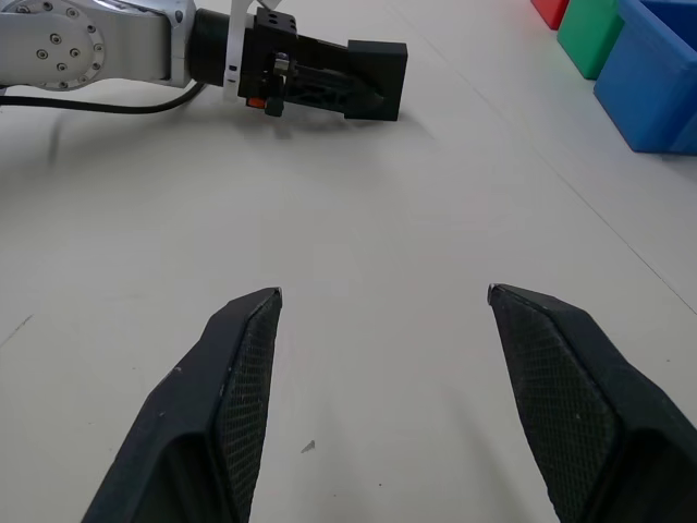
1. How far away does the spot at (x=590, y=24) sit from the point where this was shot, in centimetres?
About 43.2 centimetres.
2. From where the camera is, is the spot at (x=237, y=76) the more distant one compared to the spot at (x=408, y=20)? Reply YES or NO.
NO.
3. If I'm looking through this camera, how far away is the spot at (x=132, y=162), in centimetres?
About 30.7 centimetres.
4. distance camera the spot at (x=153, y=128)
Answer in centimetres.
About 33.2 centimetres.
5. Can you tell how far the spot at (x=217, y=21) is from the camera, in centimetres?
About 30.4 centimetres.
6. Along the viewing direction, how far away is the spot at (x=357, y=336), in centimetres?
About 22.6 centimetres.
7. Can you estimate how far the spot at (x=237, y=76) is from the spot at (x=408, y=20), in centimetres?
About 28.7 centimetres.
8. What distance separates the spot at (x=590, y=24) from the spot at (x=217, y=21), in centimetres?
About 37.0 centimetres.
